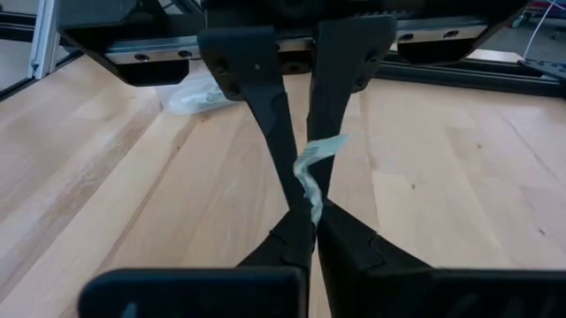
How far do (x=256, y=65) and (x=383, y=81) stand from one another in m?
0.355

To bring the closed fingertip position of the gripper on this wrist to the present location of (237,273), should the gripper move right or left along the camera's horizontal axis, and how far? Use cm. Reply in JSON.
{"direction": "left", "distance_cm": 1.6}

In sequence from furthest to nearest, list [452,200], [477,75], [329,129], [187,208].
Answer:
[477,75] > [452,200] > [187,208] > [329,129]

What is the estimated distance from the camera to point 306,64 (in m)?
0.140

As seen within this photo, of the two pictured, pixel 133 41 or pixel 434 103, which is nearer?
pixel 133 41

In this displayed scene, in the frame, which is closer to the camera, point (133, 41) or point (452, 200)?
point (133, 41)

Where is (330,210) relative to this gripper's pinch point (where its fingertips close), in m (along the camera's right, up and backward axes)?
(0.004, 0.002, 0.017)

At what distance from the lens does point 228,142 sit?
293 millimetres

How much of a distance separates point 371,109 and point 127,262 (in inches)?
11.97

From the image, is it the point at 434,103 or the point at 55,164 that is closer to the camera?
the point at 55,164

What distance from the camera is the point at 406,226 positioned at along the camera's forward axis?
226mm

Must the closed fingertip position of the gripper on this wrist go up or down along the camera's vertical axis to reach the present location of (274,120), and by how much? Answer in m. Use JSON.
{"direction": "up", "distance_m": 0.035}

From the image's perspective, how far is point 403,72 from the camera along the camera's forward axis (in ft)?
1.376

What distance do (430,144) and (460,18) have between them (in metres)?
0.205

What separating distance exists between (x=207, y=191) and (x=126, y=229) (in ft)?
0.214

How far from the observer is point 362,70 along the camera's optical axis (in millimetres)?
129

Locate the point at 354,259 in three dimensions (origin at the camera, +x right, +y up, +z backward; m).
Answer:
(0.015, -0.022, -0.063)

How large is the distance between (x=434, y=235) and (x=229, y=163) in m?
0.183

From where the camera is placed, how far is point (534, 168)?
28.9cm

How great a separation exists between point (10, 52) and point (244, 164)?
17.08 inches

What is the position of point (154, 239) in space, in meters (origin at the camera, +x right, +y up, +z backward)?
(-0.094, -0.057, -0.205)

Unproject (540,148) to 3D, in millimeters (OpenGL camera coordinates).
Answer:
(284, 13, -315)

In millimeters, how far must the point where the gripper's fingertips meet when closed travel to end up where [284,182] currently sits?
16

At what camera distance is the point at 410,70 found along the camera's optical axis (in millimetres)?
417

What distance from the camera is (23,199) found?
0.225 meters

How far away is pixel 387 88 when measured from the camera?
405 millimetres

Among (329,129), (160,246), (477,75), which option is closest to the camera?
(329,129)
